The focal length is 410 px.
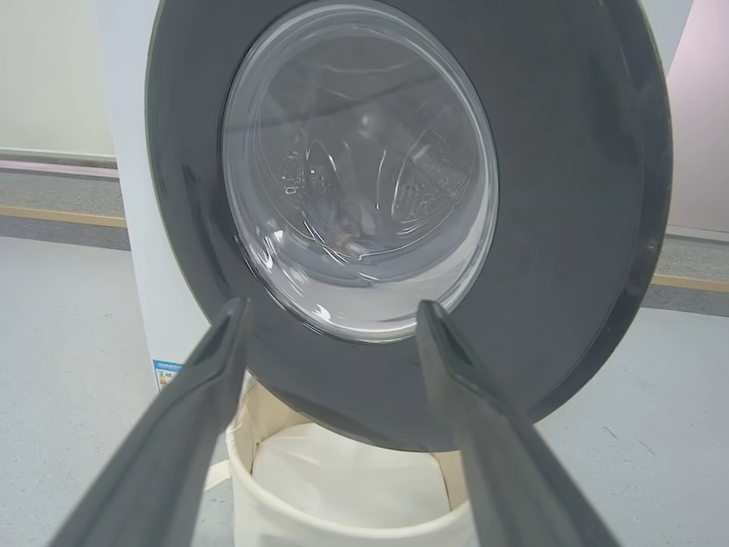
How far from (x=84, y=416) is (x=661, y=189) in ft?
2.76

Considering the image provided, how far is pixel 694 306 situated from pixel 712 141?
0.58m

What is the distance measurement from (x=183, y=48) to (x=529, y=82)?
0.997 feet

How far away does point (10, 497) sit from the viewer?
546 mm

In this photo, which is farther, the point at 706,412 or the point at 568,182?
the point at 706,412

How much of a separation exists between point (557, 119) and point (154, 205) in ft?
1.41

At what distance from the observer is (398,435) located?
1.222 ft

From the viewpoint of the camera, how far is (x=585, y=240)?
24.4 cm

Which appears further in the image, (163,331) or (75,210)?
(75,210)

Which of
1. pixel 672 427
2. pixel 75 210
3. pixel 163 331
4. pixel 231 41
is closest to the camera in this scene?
pixel 231 41

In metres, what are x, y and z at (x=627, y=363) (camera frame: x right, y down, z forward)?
(0.615, 0.211, 0.963)

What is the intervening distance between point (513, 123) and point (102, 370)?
845 mm

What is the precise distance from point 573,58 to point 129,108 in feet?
1.36

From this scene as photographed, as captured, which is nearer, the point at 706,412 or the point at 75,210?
the point at 706,412

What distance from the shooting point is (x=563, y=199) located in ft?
0.82

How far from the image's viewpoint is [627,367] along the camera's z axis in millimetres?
948

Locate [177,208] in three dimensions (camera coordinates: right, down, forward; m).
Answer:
(-0.203, -0.071, 0.437)

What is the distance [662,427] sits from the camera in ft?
2.63

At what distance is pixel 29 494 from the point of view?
1.814ft

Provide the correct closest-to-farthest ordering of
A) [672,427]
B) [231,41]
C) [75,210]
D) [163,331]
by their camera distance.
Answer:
1. [231,41]
2. [163,331]
3. [672,427]
4. [75,210]

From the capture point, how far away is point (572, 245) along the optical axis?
0.25 metres

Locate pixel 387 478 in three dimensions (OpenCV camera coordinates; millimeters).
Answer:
(32, 269, 537)

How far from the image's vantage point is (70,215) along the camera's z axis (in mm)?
1226
